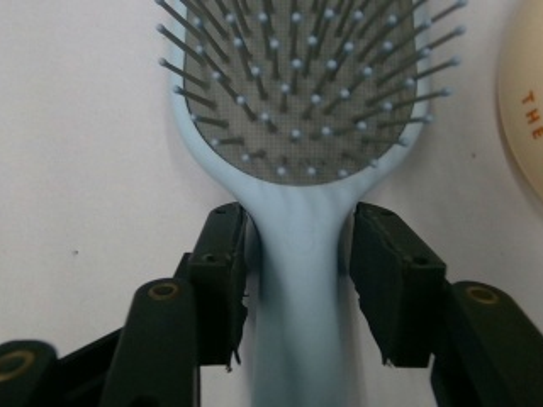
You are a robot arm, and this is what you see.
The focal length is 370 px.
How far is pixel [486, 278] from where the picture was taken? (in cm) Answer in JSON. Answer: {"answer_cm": 11.2}
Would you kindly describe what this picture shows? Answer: A pale blue hairbrush lies on a whitish surface with its handle between two black gripper fingers, and part of a cream-coloured object with lettering is at the right edge.
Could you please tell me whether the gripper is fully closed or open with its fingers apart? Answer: The gripper is open, with its fingers apart on either side of an object.
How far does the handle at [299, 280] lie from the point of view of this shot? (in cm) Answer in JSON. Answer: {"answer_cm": 8.0}
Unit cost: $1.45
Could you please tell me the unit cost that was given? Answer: $1.45
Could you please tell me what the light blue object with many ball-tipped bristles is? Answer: A hairbrush
